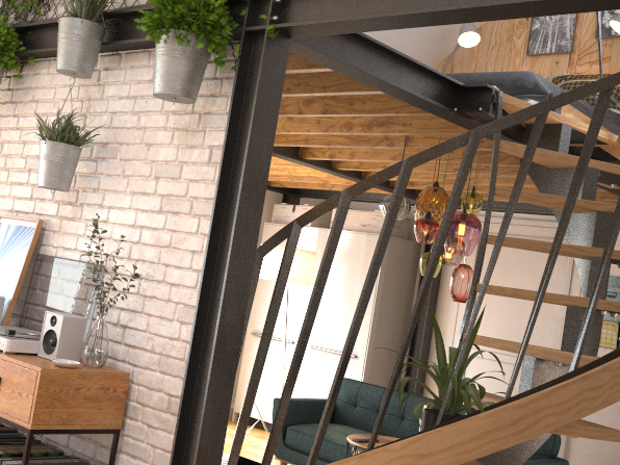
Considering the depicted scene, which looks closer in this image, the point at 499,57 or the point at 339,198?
the point at 339,198

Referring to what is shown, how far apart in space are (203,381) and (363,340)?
4.86m

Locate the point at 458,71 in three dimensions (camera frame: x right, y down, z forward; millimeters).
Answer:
(1374, -1500, 8639)

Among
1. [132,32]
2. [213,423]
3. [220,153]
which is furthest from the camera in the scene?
[132,32]

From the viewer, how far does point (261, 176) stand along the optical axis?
3.46 meters

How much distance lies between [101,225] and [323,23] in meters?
1.45

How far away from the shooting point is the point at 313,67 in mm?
4072

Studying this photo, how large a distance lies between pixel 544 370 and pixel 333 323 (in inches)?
190

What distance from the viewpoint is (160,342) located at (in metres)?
3.69

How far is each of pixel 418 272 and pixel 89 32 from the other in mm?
5180

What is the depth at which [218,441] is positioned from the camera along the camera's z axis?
11.2 ft

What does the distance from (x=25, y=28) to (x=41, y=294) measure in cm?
140

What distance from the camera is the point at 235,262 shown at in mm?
3393

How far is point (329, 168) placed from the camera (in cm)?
726

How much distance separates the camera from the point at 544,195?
4.28 m

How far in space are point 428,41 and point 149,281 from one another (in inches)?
210

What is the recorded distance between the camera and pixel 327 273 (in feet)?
11.3

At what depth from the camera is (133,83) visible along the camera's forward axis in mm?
4071

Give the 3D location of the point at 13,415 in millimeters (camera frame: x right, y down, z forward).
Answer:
(-1139, 702, 3488)

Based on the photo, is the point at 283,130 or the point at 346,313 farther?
the point at 346,313

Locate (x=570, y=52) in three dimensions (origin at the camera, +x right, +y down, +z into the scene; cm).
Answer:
(220, -152, 790)

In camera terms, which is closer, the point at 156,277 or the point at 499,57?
the point at 156,277

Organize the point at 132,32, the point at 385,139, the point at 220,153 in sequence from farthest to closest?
the point at 385,139, the point at 132,32, the point at 220,153
